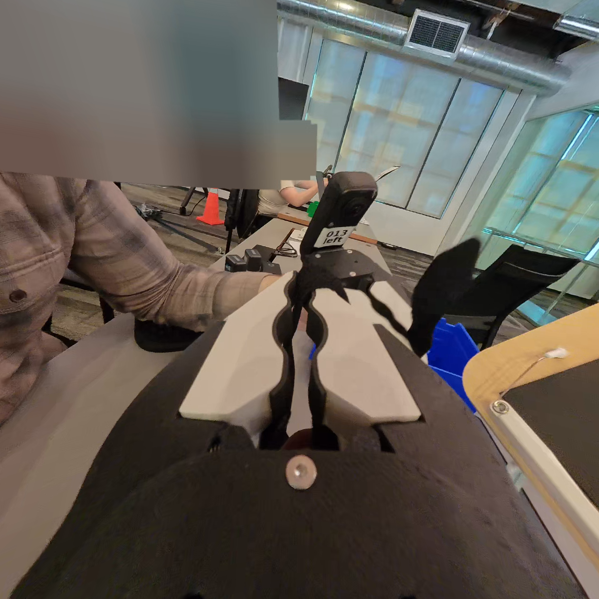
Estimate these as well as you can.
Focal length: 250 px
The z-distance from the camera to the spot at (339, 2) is 3.129 metres.
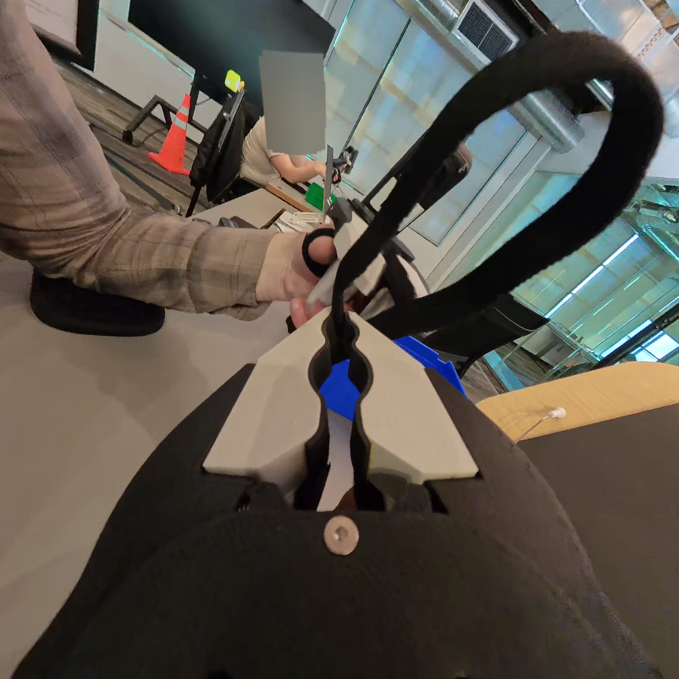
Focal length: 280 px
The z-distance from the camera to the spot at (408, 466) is 0.065 metres.
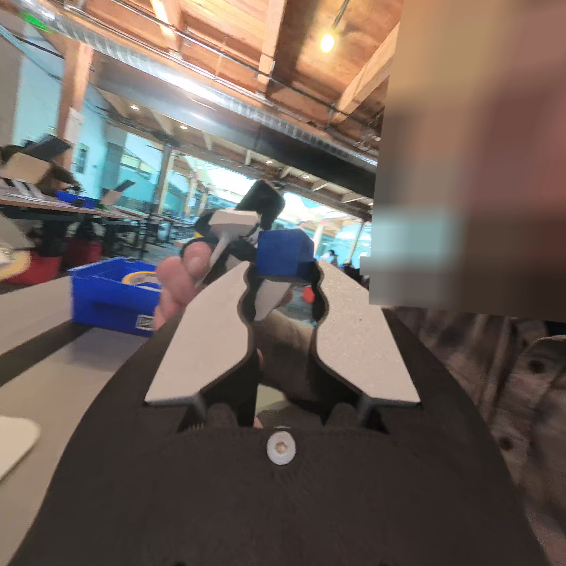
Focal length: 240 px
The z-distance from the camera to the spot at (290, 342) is 0.397 metres.
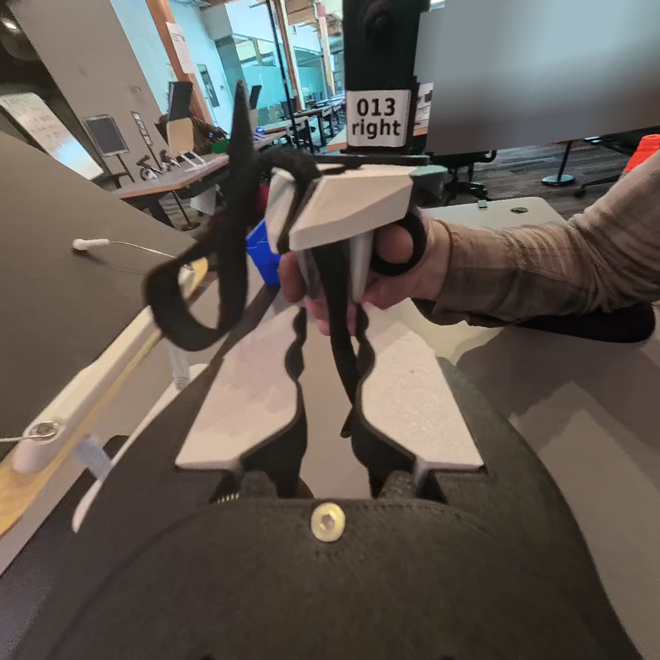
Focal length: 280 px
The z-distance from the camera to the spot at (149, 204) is 2.158 metres.
